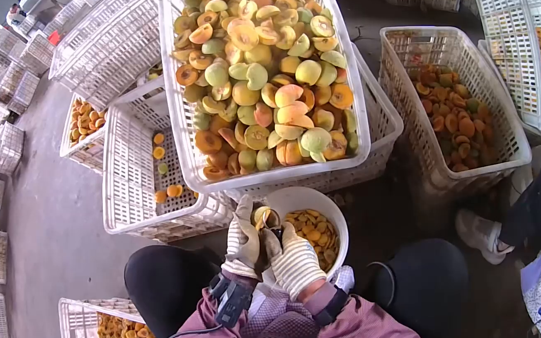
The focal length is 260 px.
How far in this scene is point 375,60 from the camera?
1.00 meters

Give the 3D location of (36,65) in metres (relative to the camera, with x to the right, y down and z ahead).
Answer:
(-3.452, -1.768, 2.383)

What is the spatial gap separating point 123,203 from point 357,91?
30.33 inches

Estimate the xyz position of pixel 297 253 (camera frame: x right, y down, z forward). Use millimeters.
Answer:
(43, 128, 373)

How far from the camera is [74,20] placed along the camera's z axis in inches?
119.19

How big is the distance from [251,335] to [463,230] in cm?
72.7

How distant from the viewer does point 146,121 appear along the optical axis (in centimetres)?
97.3

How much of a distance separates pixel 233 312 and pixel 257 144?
305mm

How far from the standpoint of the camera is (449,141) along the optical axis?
68.8 cm

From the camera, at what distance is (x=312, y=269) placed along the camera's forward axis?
0.37 metres

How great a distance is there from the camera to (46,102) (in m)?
1.74

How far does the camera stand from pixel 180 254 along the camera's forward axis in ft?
1.45

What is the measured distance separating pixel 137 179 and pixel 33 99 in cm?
307.7

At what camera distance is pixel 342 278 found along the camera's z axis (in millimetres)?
495

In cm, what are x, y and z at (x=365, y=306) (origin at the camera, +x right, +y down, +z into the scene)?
(14.6, 19.9, 32.0)

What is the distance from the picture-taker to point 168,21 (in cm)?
46.5

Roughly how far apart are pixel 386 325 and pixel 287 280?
0.565ft
